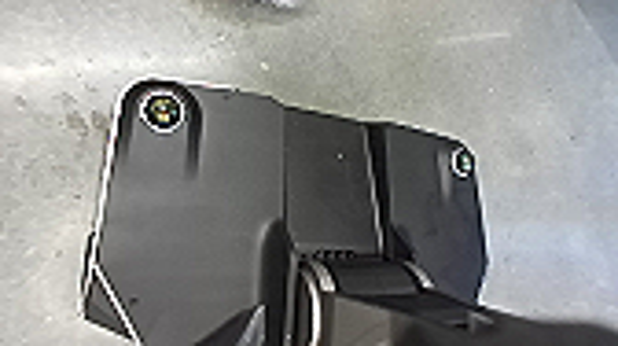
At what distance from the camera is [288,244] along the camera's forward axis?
0.44 m

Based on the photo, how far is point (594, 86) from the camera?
5.041ft

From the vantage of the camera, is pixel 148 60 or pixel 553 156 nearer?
pixel 148 60

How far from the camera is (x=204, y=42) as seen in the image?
2.530ft

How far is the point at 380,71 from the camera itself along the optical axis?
0.99 metres

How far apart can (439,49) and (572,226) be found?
0.92 meters

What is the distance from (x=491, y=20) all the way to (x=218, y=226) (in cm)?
129.8

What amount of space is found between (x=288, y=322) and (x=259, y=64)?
0.62 m

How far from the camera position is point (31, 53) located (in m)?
0.64

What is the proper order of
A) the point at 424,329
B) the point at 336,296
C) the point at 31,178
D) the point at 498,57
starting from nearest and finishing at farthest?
the point at 424,329 < the point at 336,296 < the point at 31,178 < the point at 498,57

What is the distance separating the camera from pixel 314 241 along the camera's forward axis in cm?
51.6

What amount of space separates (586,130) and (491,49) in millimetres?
660

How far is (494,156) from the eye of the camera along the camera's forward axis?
1.18 metres

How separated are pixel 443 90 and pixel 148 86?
94.3cm

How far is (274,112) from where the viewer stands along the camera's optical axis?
0.51 m

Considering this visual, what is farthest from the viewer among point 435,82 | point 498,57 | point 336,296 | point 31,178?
point 498,57

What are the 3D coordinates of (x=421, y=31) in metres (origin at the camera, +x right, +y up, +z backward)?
(0.362, 0.459, -1.077)

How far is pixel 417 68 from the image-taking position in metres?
1.05

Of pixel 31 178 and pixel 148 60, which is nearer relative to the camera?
pixel 31 178

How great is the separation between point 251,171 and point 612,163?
1.82 meters

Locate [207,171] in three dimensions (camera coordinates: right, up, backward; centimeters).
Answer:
(-13.6, 0.3, -44.8)

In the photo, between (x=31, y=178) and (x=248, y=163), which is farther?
(x=31, y=178)

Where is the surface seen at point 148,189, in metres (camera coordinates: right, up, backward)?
(-0.199, -0.020, -0.415)
